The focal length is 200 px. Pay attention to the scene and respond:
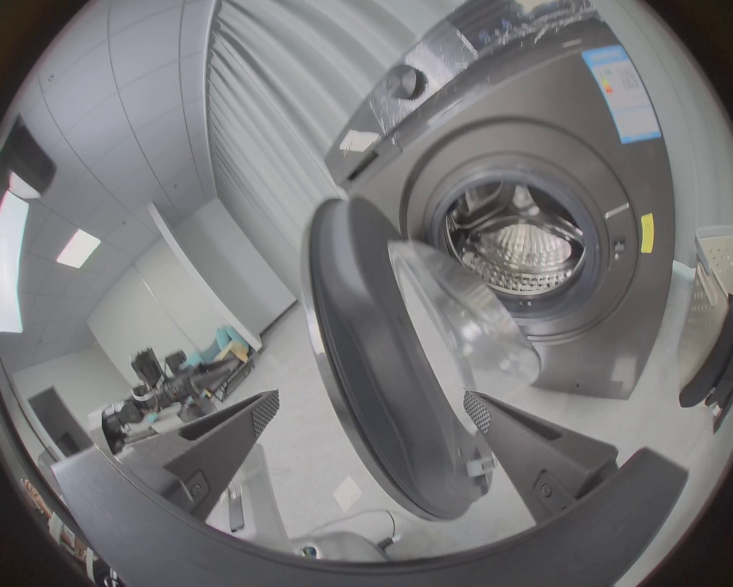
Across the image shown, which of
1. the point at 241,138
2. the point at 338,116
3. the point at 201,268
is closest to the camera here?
the point at 338,116

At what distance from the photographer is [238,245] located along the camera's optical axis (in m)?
3.109

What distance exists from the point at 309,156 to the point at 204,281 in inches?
81.16

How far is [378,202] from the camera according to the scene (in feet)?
1.380

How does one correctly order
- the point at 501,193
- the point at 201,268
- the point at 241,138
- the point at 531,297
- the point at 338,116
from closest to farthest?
1. the point at 531,297
2. the point at 501,193
3. the point at 338,116
4. the point at 241,138
5. the point at 201,268

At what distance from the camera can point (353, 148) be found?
0.344 m

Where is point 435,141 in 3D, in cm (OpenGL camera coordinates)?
(10.5, 23.2, -24.8)

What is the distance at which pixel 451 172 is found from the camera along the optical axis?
27.6 cm

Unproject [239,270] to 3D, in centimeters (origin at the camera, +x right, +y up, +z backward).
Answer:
(-222.0, 39.3, -309.2)

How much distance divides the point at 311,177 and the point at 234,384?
2439mm

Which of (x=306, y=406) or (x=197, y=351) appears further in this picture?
(x=197, y=351)

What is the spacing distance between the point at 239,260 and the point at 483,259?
3.651 m

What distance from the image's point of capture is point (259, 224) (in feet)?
8.017

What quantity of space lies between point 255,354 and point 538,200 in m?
3.259

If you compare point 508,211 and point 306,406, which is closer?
point 508,211

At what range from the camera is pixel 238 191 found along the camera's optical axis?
217.8 centimetres

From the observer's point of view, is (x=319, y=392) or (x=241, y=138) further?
(x=241, y=138)

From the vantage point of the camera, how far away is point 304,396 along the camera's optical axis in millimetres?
1210

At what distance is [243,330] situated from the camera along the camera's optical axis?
7.591 ft

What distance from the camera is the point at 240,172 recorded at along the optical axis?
1.798 metres

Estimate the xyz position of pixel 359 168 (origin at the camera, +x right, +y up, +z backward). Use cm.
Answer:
(-1.5, 26.4, -37.9)

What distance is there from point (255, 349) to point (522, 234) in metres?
2.890

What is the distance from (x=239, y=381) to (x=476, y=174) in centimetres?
282.8
